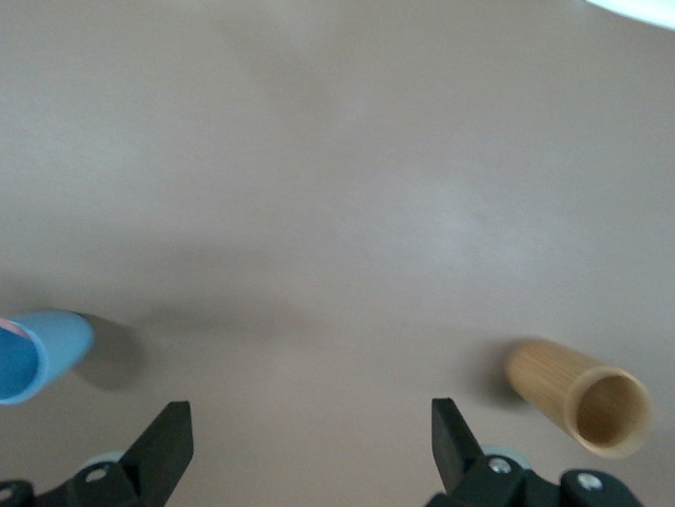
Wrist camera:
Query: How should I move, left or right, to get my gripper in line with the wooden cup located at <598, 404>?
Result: Right.
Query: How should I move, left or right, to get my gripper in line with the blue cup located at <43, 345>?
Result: Left.
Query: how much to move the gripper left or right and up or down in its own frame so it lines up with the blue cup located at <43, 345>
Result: 26.4 cm left, then 5.0 cm down.
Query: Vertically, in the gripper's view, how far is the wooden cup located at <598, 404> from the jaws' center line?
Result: 13.1 cm down.
